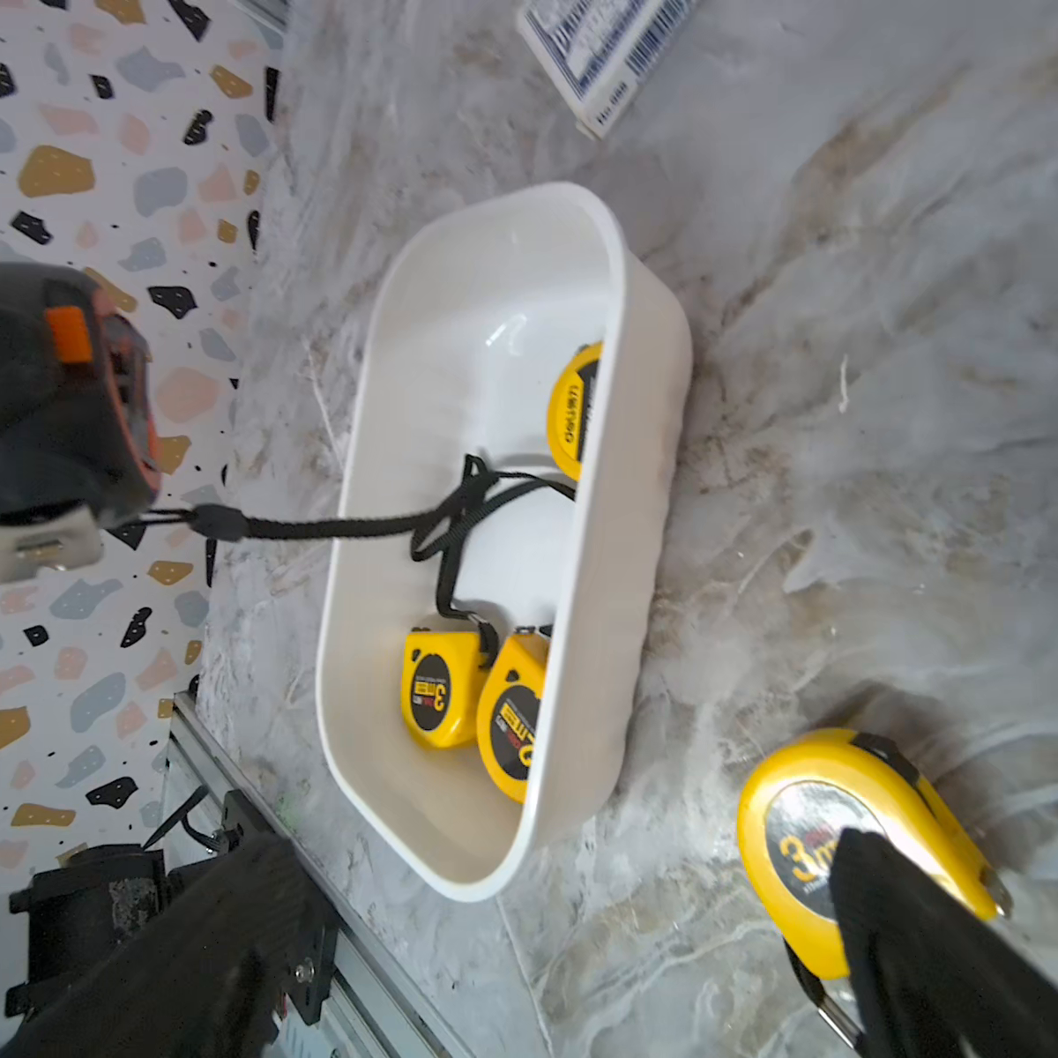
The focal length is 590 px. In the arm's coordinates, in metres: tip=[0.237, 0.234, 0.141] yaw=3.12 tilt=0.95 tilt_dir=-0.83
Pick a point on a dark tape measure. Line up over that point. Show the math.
Dark tape measure: pixel (35, 403)
Spot straight below the gripper: (822, 765)
Offset right in the picture ≈ -0.075 m
Offset up in the picture ≈ 0.072 m
Picture right, in the arm's axes = (cos(yaw), sin(yaw)) = (cos(3.12), sin(3.12)) = (-1.000, 0.022)
Picture up, in the arm's axes = (-sin(yaw), cos(yaw)) = (-0.022, -1.000)
Move = offset right · picture right + offset up · picture up = -0.075 · (-1.000, 0.022) + 0.072 · (-0.022, -1.000) = (0.073, -0.074) m
Goal = tip + move = (0.237, 0.234) + (0.073, -0.074) = (0.310, 0.160) m
Distance to move = √(0.073² + (-0.074)²) = 0.104 m
Lined up already (within 0.02 m)? 0.104 ≥ 0.02, so no
